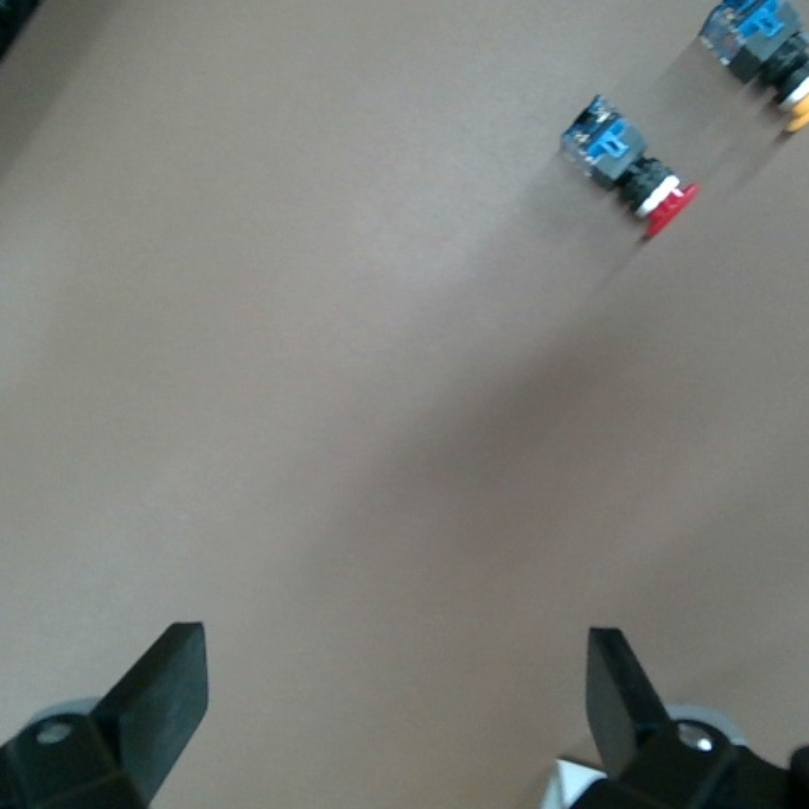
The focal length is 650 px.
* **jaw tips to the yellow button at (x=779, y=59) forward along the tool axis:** 20.8 centimeters.
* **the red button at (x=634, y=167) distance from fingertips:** 30.1 centimeters.
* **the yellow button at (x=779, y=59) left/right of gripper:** Right.
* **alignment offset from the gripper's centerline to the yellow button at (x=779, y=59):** Right 19.1 centimeters; up 22.3 centimeters.
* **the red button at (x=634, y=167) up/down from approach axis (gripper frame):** Up 16.9 centimeters.
